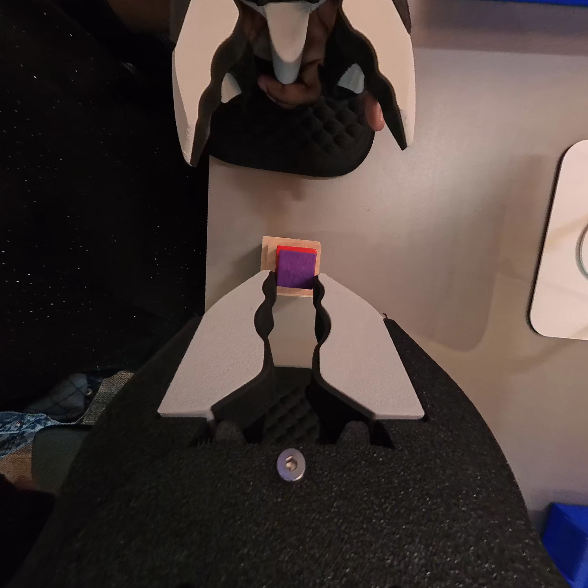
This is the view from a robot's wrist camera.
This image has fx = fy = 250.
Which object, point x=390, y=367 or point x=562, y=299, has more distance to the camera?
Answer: point x=562, y=299
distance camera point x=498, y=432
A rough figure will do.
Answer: 31 cm
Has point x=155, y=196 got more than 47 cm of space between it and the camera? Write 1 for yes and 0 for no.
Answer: 0
